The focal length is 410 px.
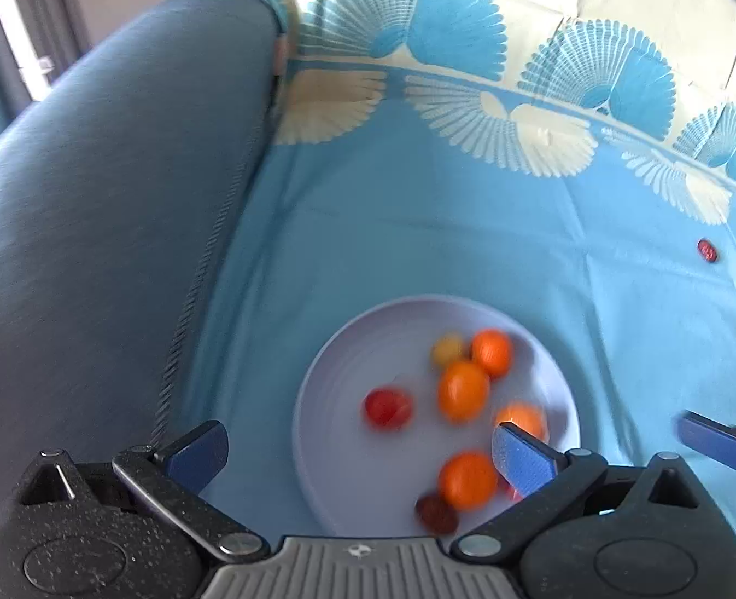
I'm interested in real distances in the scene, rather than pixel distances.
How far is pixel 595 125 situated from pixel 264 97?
448 millimetres

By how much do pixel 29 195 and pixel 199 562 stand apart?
0.215 meters

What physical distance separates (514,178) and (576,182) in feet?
0.283

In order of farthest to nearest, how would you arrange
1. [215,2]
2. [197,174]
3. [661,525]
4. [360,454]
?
[215,2], [197,174], [360,454], [661,525]

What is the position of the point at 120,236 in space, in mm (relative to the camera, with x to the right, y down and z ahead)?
(-139, -38, 197)

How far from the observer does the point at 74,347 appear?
0.514 feet

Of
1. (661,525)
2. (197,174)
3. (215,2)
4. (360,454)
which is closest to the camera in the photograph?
(661,525)

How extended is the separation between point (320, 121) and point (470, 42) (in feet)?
0.713

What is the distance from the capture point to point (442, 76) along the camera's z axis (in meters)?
0.464

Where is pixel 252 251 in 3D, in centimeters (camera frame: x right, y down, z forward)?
(-9.8, -4.2, 33.6)

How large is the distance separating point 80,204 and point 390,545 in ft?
0.724

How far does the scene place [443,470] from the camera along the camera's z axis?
23.3 centimetres

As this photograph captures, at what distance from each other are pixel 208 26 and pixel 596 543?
448 mm

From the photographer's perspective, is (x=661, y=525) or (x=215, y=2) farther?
(x=215, y=2)

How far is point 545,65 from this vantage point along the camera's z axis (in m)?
0.440

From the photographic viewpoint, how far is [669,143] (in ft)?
1.601

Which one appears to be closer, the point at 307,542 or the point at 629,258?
the point at 307,542

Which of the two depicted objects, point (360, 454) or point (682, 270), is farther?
point (682, 270)

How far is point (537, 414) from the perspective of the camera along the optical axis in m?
0.244

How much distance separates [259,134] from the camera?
392mm

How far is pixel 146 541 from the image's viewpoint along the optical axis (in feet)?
0.171

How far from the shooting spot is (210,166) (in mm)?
290

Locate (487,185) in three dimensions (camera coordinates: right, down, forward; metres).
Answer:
(0.126, -0.122, 0.407)
